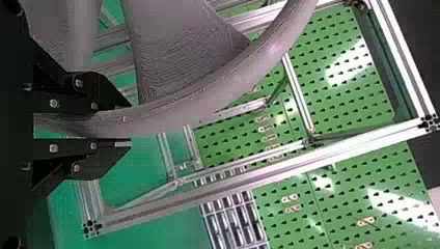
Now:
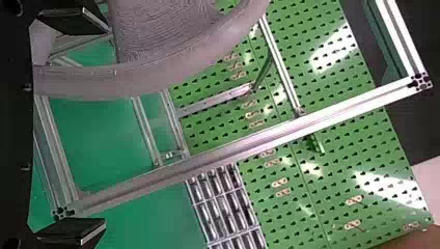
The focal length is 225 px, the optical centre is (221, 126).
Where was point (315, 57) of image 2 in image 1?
[331, 74]
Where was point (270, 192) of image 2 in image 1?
[279, 207]
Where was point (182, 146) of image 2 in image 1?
[195, 156]
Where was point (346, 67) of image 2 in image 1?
[361, 86]
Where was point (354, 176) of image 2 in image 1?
[367, 197]
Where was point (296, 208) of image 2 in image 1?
[305, 225]
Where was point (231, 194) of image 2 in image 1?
[241, 207]
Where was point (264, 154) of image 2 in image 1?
hidden
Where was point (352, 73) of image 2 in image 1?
[368, 91]
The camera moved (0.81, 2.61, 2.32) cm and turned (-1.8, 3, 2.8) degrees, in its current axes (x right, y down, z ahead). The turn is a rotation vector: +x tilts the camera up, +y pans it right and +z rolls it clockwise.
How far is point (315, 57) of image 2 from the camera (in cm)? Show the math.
In image 1: (331, 74)
Lens distortion: small
Corrected for the turn = (331, 74) rotated by (1.8, -3, -2.8) degrees = (315, 63)
Parallax in y = 63 - 57 = 6 px, too small to triangulate
Estimated depth ~ 110.6 cm
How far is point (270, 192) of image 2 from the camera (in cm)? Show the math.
In image 1: (279, 207)
Lens distortion: small
Corrected for the turn = (279, 207) rotated by (1.8, -3, -2.8) degrees = (270, 196)
Parallax in y = 196 - 192 = 4 px, too small to triangulate
Estimated depth ~ 105.6 cm
